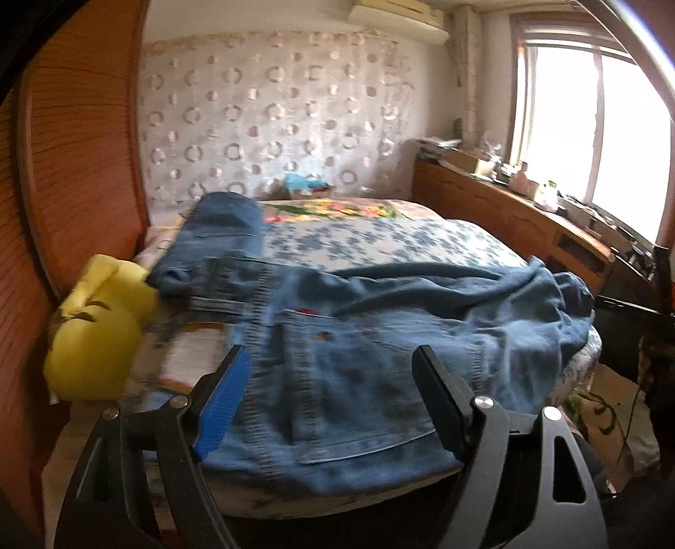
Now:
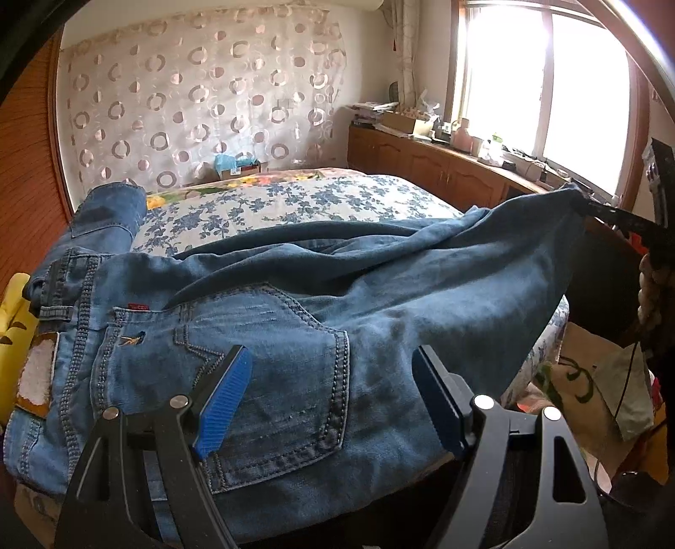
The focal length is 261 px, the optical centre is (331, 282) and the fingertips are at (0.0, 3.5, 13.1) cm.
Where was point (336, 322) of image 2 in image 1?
[463, 337]
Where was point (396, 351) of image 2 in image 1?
[503, 356]
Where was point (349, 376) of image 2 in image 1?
[482, 366]
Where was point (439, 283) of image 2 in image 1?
[516, 316]
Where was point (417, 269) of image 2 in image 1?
[503, 305]
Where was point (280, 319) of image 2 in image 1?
[434, 331]
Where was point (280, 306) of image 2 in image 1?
[430, 322]
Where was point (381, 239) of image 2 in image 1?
[476, 280]
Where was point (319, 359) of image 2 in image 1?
[465, 355]
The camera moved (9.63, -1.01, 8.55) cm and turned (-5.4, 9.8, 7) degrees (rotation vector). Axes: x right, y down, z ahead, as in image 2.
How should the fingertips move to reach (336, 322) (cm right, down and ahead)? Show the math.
Match in image 1: (463, 337)
Lens distortion: too large to triangulate
Depth ≈ 17.7 cm
Right of the camera = (x - centre x) · depth / focal length = (336 - 331) · 17.7 / 261 = 0.3 cm
Down from the camera = (y - centre y) · depth / focal length = (322 - 282) · 17.7 / 261 = 2.7 cm
From the fingertips = (right, down, depth) - fingertips = (0.3, 2.7, 17.7) - (0.0, 3.5, 13.1) = (0.3, -0.8, 4.6) cm
Would closing now pinch that exact spot? no
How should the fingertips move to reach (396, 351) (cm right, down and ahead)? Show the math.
Match in image 1: (503, 356)
Lens distortion: too large to triangulate
Depth ≈ 14.8 cm
Right of the camera ≈ 3.9 cm
Down from the camera ≈ 4.1 cm
From the fingertips = (right, down, depth) - fingertips = (3.9, 4.1, 14.8) - (0.0, 3.5, 13.1) = (3.9, 0.6, 1.7) cm
Would closing now pinch that exact spot? maybe
